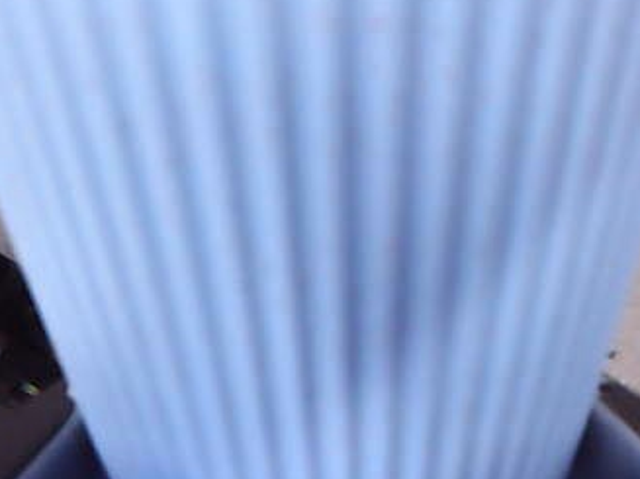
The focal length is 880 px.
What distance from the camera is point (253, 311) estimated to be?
2.71 inches

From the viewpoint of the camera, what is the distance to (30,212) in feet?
0.236

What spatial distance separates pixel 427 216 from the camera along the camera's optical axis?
64 millimetres

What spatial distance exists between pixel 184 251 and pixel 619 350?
15.50 inches

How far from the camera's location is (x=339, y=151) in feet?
0.196

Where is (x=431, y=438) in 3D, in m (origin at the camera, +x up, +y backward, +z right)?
(-0.018, -0.079, 0.010)

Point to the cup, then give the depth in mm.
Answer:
(327, 184), 61 mm

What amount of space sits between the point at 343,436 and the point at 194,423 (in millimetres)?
13

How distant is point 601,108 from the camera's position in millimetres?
63

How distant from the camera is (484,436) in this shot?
8.2 centimetres

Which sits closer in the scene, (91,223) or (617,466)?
(91,223)

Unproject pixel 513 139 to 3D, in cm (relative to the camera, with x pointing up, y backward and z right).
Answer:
(0.7, -6.1, 1.4)

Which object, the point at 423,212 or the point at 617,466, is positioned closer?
the point at 423,212

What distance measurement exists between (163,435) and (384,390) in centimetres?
2.2

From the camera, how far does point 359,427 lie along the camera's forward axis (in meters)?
0.077

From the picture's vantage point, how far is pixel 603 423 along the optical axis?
0.107 m

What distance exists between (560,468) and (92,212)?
6.3 centimetres
